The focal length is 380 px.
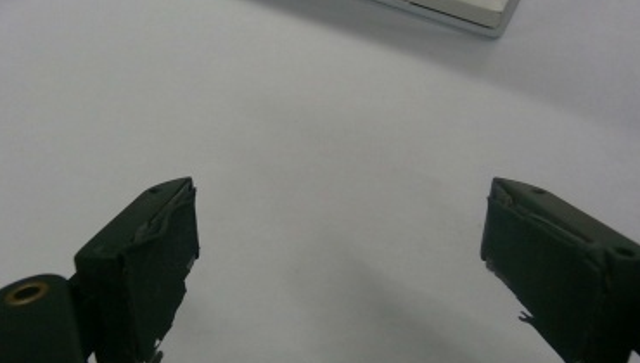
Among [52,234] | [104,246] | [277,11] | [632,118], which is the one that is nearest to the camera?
[104,246]

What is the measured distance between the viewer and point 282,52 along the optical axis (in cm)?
20.0

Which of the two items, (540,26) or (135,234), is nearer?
(135,234)

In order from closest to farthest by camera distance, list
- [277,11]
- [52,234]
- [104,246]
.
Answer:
[104,246] < [52,234] < [277,11]

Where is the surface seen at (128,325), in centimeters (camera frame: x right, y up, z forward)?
(-3.3, -2.5, 6.4)

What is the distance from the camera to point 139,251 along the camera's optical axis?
0.215ft

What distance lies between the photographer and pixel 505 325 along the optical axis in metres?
0.13

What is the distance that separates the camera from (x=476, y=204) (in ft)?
0.51

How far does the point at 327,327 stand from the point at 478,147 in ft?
0.34

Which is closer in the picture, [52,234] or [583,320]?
[583,320]

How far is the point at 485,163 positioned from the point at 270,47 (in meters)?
0.12

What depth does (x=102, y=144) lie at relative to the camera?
16.4 cm

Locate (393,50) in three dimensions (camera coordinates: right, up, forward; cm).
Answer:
(4.0, 7.1, 20.4)

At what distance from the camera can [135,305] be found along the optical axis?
6.4 centimetres

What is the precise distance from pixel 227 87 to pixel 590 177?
0.556 ft

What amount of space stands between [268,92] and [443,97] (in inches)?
3.38

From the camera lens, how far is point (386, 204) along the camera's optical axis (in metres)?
0.15

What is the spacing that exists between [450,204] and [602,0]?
0.19m

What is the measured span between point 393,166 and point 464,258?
0.05m

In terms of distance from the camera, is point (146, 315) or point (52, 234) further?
point (52, 234)

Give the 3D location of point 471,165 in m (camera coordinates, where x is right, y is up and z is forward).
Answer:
(0.065, 0.007, 0.165)

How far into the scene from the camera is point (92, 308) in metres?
0.06

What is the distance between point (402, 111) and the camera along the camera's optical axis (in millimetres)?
180
